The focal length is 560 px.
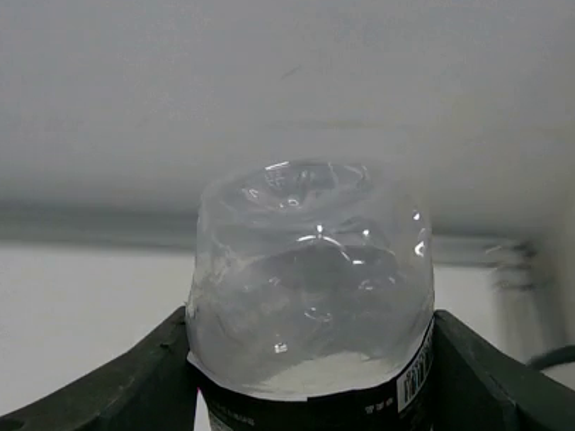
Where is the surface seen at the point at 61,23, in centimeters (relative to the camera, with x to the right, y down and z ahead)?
(-21.1, -18.0, 54.4)

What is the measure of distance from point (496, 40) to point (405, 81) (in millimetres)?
94

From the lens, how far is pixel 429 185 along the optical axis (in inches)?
26.38

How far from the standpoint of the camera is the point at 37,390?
1.853ft

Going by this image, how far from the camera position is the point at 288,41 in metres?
0.544

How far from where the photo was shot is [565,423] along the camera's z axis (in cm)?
7.1

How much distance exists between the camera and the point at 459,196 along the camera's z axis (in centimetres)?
67.9

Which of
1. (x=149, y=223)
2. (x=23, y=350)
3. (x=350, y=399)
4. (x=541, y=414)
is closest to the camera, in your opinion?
(x=541, y=414)

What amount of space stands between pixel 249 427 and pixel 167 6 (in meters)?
0.480

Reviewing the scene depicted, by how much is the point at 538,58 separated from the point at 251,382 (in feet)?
1.677

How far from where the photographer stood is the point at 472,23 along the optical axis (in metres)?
0.507

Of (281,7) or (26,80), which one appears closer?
(281,7)

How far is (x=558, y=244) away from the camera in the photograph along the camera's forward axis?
66.7cm

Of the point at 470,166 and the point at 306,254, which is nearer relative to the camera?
the point at 306,254

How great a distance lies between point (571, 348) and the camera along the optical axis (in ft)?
1.099

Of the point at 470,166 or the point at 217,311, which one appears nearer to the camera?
the point at 217,311

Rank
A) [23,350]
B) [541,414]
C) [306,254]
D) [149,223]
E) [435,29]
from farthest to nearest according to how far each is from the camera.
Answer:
[149,223], [23,350], [435,29], [306,254], [541,414]

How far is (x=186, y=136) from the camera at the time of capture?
2.125ft

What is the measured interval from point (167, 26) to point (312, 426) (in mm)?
495

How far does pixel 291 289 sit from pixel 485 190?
1.913ft

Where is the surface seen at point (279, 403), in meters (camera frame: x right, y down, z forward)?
(-0.002, 0.039, 0.114)

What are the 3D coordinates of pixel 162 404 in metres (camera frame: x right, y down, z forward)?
(-0.024, 0.036, 0.107)
